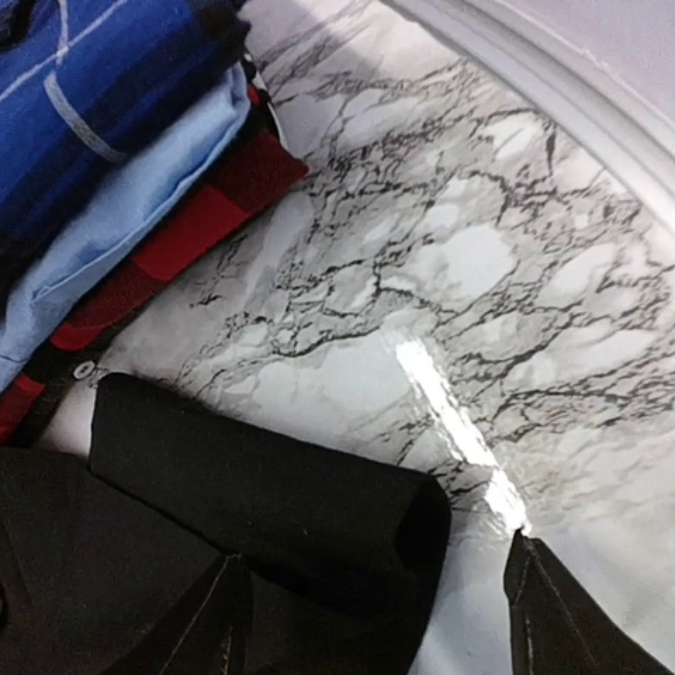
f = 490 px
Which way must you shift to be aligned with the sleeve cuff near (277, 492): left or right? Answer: Left, judging by the image.
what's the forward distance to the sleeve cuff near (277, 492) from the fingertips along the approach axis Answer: Estimated 28 mm.
